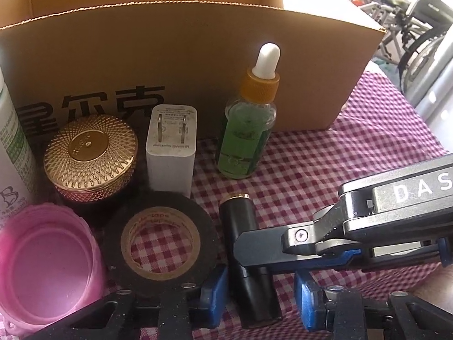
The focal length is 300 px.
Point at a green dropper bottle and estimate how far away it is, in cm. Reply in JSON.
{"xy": [249, 115], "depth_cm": 15.6}
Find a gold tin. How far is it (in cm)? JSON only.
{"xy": [90, 158], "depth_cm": 12.7}
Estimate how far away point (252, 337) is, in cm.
15.1
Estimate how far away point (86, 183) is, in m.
0.121
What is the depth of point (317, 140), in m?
0.240
